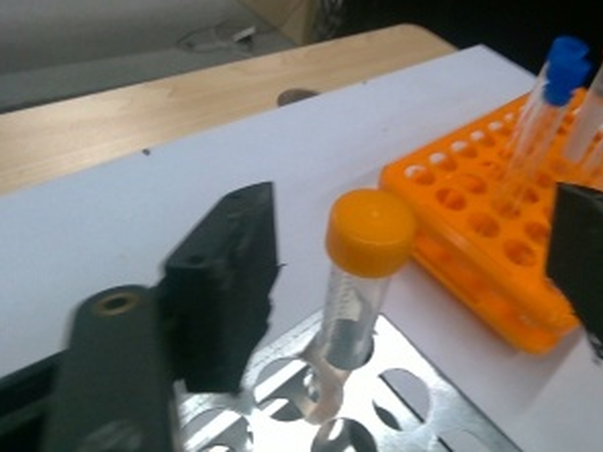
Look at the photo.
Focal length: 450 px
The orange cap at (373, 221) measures 2.0 centimetres across.
